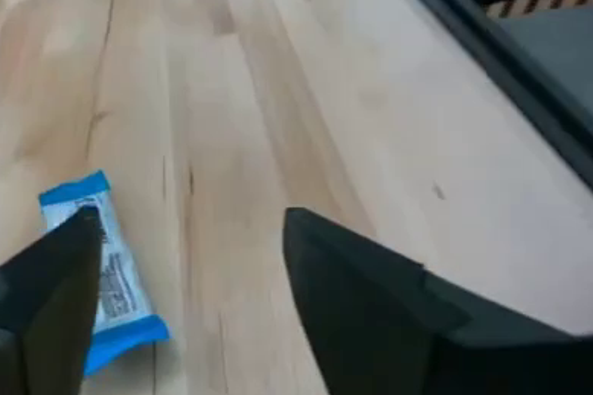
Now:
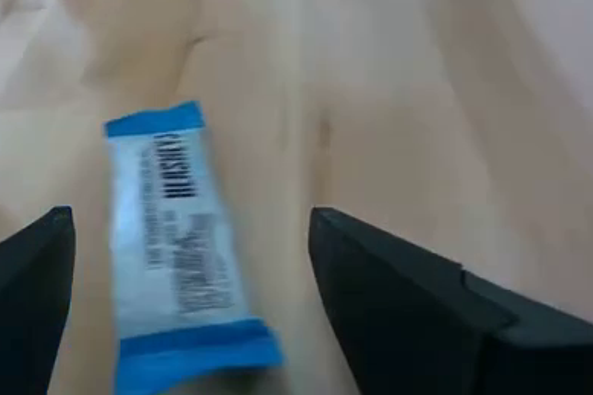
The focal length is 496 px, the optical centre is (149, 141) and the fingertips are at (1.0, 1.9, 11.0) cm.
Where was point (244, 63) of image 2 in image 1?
[134, 134]
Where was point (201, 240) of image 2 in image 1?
[115, 271]
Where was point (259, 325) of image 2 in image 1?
[155, 319]
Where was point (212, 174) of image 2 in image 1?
[118, 224]
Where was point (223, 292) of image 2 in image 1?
[131, 303]
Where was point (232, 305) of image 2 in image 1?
[138, 310]
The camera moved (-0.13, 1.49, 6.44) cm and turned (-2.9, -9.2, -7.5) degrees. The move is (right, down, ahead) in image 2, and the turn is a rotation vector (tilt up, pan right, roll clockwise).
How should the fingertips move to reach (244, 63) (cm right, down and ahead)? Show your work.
In image 1: (134, 134)
Lens distortion: small
With the camera's turn undone = (134, 134) rotated by (2.9, 9.2, 7.5) degrees = (217, 112)
Disparity in y = 112 - 63 = 49 px
Pixels from centre = 112 - 141 = -29 px
Depth = (focal length * move down - pixels from centre * move ahead) / disparity = (496 * 1.49 - (-29) * 6.44) / 49 = (739.04 - (-186.76)) / 49 = 925.8 / 49 = 18.9 cm
Right of the camera = (x - centre x) * depth / focal length = (244 - 149) * 18.9 / 496 = 3.6 cm
Down from the camera = (y - centre y) * depth / focal length = (63 - 141) * 18.9 / 496 = -3.0 cm
From the fingertips = (right, down, depth) - fingertips = (3.6, -3.0, 18.9) - (1.0, 1.9, 11.0) = (2.6, -4.9, 7.9) cm
Between the fingers? no
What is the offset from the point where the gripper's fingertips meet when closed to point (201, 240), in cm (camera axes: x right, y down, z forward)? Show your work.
In image 1: (115, 271)
Lens distortion: small, but the shift is too small to rely on once the turn is undone
Depth by eye ~ 11.6 cm
Right of the camera = (x - centre x) * depth / focal length = (201 - 149) * 11.6 / 496 = 1.2 cm
Down from the camera = (y - centre y) * depth / focal length = (240 - 141) * 11.6 / 496 = 2.3 cm
From the fingertips = (right, down, depth) - fingertips = (1.2, 2.3, 11.6) - (1.0, 1.9, 11.0) = (0.2, 0.4, 0.6) cm
Between the fingers? yes
